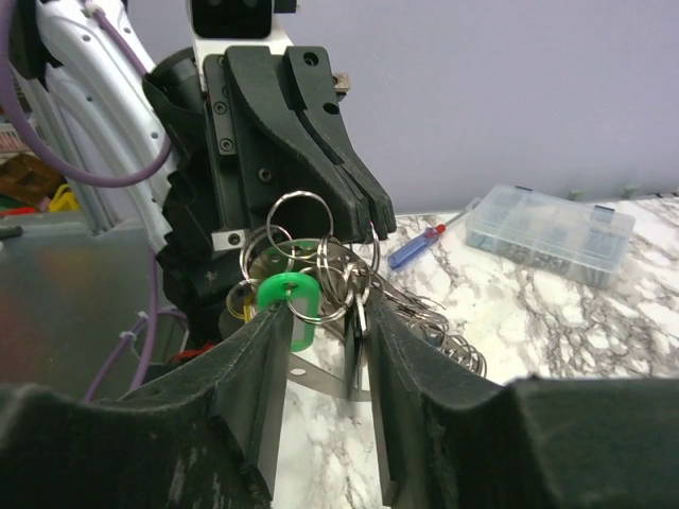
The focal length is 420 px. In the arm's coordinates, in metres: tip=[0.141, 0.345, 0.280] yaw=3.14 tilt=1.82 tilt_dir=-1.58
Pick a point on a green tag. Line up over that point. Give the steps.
Green tag: pixel (295, 286)
Where the gripper would land: (326, 312)
Gap right in the image ≈ -0.010 m
Gap up in the image ≈ -0.004 m
Image right, in the arm's axes = (cos(yaw), sin(yaw)) = (cos(3.14), sin(3.14)) = (-1.000, 0.002)
Image up, in the arm's axes = (-sin(yaw), cos(yaw)) = (-0.002, -1.000)
Move = gap right * image right + gap up * image up = -0.010 * (-1.000, 0.002) + (-0.004) * (-0.002, -1.000) = (0.010, 0.004) m
New position = tip + move = (0.141, 0.345) + (0.010, 0.004) = (0.151, 0.349) m
Length of the move = sqrt(0.010^2 + 0.004^2) = 0.011 m
Lined up already (within 0.02 m)? 0.011 < 0.02, so yes
